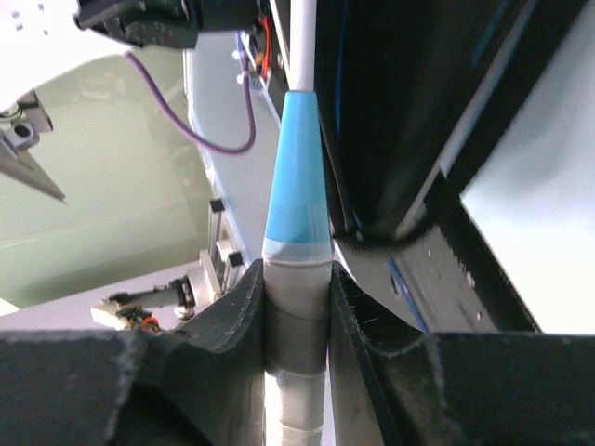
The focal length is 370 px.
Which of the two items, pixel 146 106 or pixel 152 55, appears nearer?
pixel 152 55

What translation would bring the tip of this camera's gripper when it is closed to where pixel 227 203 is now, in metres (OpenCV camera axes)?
(-0.147, -0.059, 0.574)

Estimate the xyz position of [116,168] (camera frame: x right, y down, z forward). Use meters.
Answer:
(-0.677, -0.207, 1.321)

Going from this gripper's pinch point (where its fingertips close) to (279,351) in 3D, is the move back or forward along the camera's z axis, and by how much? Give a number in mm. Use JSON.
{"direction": "back", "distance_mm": 30}

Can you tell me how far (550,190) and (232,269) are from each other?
0.642 m

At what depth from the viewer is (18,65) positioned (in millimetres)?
323

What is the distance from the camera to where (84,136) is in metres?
1.166

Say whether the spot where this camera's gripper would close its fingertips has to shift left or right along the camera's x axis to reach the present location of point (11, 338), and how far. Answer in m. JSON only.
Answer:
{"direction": "left", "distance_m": 0.026}

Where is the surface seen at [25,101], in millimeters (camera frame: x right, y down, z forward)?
(-526, -236, 685)

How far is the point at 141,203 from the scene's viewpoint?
1.528m

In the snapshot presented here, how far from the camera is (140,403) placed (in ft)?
0.119

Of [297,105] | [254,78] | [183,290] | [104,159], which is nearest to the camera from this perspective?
[297,105]

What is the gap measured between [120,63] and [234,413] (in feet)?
3.884

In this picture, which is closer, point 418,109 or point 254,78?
point 418,109

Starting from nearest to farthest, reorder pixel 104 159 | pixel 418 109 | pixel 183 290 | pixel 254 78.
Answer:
1. pixel 418 109
2. pixel 254 78
3. pixel 183 290
4. pixel 104 159

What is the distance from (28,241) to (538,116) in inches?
70.94

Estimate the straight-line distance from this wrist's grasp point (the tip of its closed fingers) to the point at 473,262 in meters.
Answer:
0.108

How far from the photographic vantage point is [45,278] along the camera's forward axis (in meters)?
1.740

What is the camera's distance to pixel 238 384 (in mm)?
69

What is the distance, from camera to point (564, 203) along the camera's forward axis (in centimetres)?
14.6

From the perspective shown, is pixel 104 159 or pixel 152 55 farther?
pixel 104 159

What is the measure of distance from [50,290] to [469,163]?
2.184m

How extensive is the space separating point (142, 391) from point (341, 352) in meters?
0.061

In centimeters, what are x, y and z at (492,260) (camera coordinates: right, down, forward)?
(9.9, 1.8, 18.8)

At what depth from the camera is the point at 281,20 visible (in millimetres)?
308

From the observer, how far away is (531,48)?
0.457 ft

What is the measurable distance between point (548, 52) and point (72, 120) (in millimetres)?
1285
